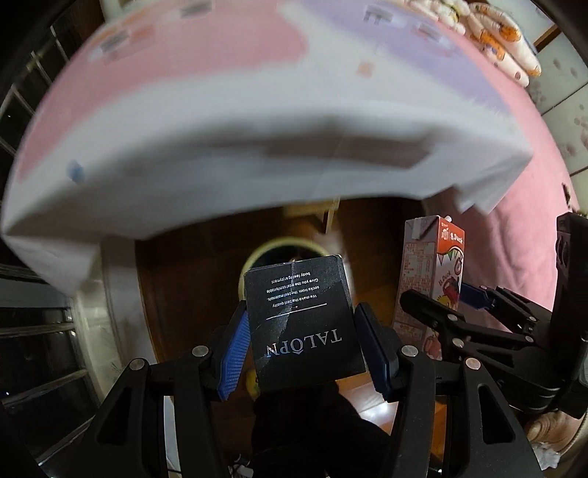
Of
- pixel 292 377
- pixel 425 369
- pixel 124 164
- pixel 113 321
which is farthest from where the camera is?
pixel 113 321

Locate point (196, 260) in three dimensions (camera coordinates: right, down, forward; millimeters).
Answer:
(-389, 36, 790)

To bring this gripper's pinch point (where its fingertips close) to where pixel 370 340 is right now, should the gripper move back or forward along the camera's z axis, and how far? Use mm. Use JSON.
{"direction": "back", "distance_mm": 42}

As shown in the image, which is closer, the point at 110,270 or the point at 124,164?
the point at 124,164

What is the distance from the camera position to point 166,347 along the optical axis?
0.711 metres

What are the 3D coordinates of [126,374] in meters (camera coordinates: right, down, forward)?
(-0.064, 0.045, 0.055)

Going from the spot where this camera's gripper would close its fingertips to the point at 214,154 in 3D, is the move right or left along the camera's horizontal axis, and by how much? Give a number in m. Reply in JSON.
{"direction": "left", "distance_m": 0.068}

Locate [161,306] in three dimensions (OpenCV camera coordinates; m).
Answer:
(-0.531, 0.213, 0.734)

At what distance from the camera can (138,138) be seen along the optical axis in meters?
0.119

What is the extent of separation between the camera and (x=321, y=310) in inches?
4.44

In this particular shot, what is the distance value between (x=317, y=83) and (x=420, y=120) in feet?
0.328

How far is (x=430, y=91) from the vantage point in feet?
0.554

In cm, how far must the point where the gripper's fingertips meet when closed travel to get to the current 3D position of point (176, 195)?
16.7

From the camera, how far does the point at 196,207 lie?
9.35 inches

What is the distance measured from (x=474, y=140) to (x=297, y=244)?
1.667 feet

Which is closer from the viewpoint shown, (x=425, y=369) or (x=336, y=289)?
(x=425, y=369)

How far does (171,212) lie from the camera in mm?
230

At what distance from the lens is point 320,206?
28.49 inches

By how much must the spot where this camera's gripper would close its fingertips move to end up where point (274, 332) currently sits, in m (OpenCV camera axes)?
(-0.013, 0.006, -0.022)

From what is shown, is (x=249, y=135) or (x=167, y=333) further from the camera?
(x=167, y=333)

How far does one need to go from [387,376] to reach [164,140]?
18.6cm

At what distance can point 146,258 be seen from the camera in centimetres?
74.5

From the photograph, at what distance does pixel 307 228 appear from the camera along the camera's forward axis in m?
0.871

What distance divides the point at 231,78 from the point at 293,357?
0.194m

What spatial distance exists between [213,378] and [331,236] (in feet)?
2.725

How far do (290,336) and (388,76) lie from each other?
0.233 m

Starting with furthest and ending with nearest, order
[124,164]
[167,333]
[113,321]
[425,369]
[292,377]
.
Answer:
[167,333] → [113,321] → [124,164] → [292,377] → [425,369]
